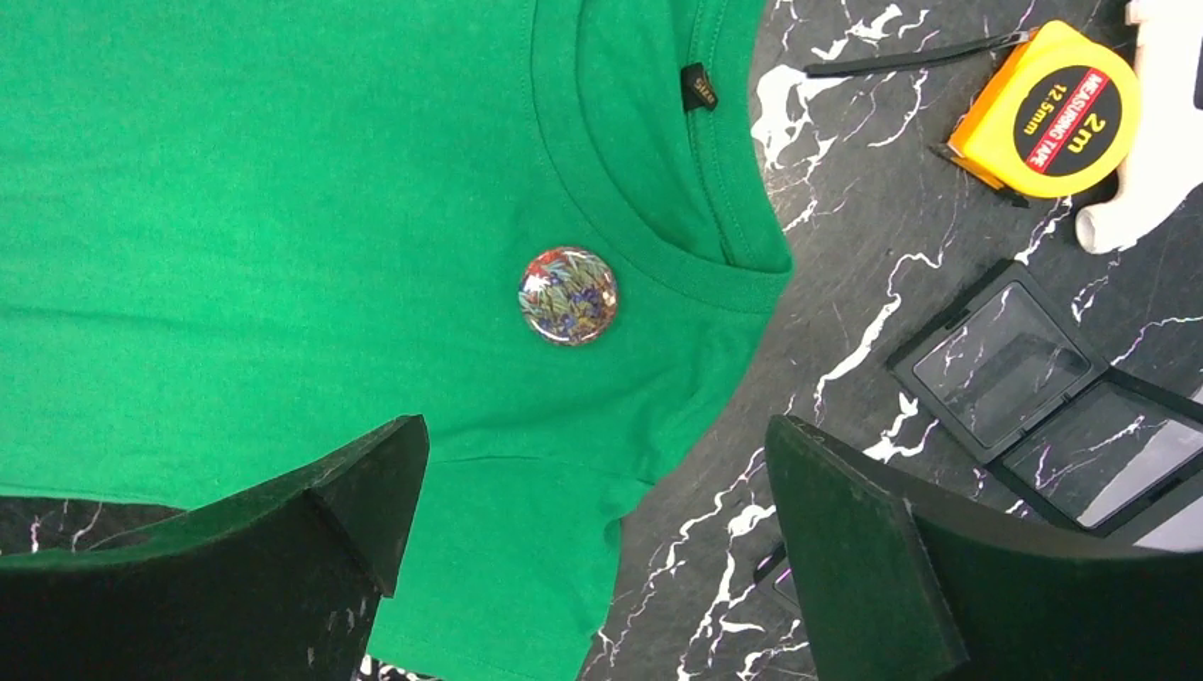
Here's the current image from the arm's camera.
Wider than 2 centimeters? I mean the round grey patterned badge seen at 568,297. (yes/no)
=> Yes
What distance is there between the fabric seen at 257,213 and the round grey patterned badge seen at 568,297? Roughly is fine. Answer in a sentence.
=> It's about 14 centimeters.
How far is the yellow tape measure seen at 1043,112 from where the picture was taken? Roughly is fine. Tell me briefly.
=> Depth: 23 centimeters.
